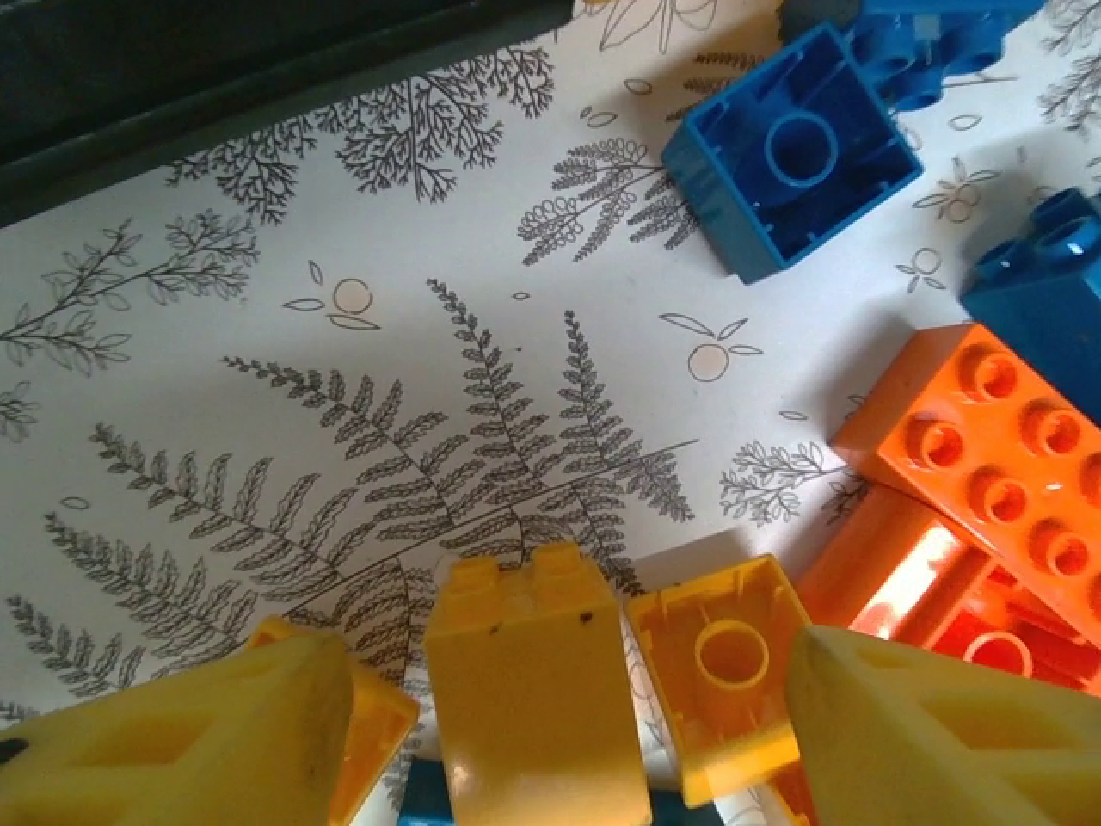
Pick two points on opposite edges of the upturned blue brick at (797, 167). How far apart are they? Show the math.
Physical size ≈ 3.1 cm
Opposite edges: (740, 82), (839, 230)
Size in the image = √((839 − 740)² + (230 − 82)²) = 178 px
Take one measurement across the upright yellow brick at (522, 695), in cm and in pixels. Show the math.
Physical size ≈ 3.1 cm
Opposite edges: (436, 709), (628, 679)
Size in the image = √((628 − 436)² + (709 − 679)²) = 194 px
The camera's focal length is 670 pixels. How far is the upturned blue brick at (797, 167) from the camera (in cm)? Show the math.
Distance = focal length × physical size ÷ size in the image = 670 × 3.1 ÷ 178 = 11.7 cm
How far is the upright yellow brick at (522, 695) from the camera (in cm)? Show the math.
Distance = focal length × physical size ÷ size in the image = 670 × 3.1 ÷ 194 = 10.7 cm
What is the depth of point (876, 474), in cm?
13.4
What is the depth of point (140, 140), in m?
0.101
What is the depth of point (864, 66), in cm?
11.6
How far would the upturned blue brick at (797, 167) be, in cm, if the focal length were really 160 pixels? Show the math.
Distance = focal length × physical size ÷ size in the image = 160 × 3.1 ÷ 178 = 2.8 cm
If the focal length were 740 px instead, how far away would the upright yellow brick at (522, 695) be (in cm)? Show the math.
Distance = focal length × physical size ÷ size in the image = 740 × 3.1 ÷ 194 = 11.8 cm
